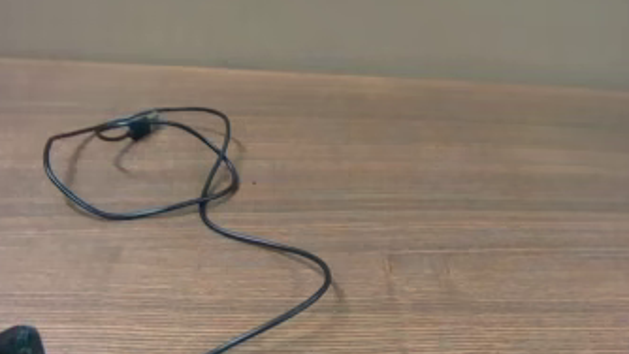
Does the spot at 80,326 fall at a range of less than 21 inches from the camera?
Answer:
Yes
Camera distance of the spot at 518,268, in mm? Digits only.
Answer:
384
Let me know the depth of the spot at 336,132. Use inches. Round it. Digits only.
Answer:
20
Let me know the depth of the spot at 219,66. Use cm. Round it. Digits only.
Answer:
63
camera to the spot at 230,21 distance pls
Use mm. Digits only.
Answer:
603
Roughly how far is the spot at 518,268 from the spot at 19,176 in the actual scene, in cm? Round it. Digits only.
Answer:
34
